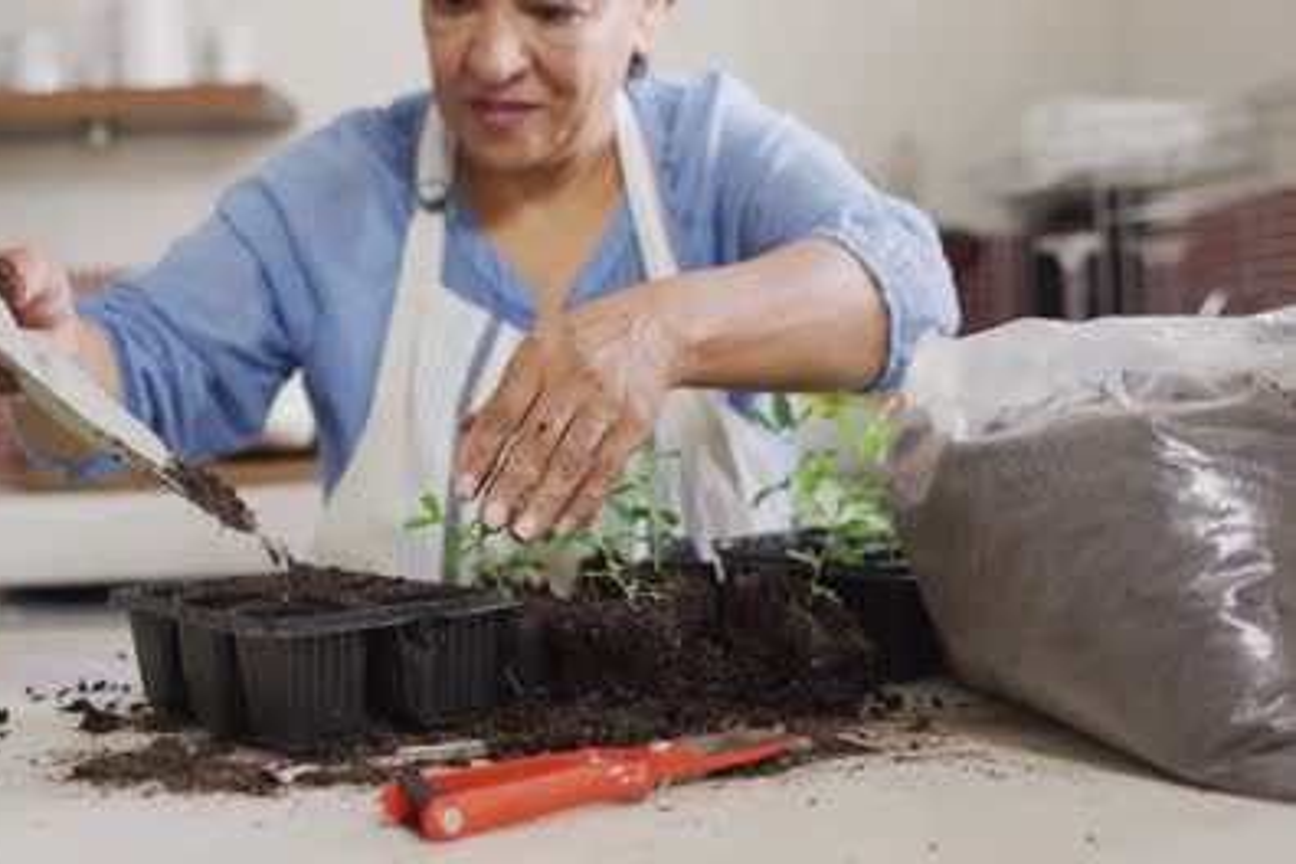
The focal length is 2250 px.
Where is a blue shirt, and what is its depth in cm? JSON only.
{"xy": [358, 224], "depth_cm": 148.5}
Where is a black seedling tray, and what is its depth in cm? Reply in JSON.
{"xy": [322, 656], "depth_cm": 103.1}
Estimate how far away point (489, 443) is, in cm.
113.1
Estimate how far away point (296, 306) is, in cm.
147.8
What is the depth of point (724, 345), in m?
1.239
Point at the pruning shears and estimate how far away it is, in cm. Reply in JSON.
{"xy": [567, 780], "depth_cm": 93.7}
